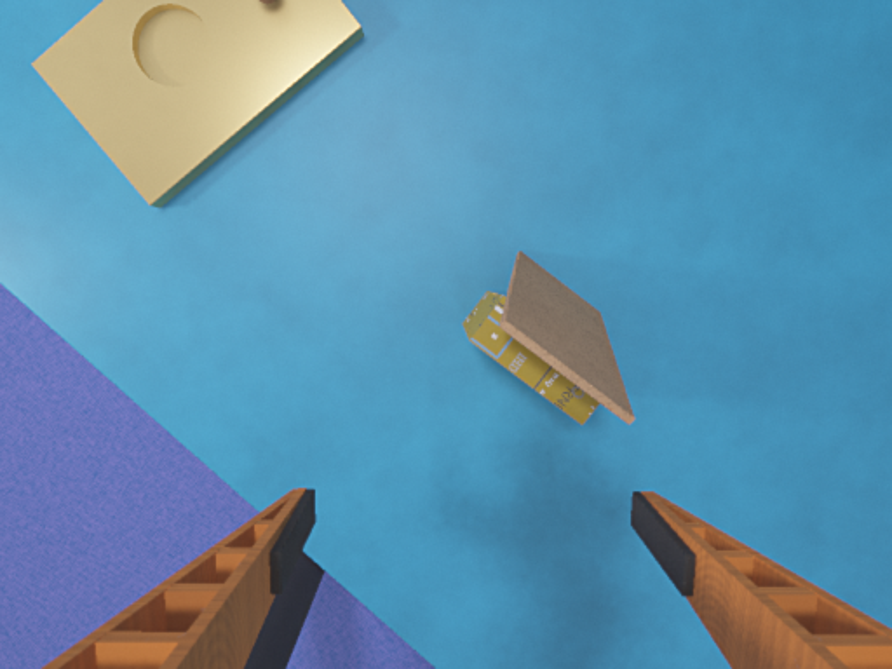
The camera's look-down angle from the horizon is 84 deg.
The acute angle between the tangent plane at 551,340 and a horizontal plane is 73 deg.
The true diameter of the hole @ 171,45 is 2.1 inches.
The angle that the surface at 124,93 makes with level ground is 0 deg.
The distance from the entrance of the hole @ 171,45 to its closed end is 0.3 inches.
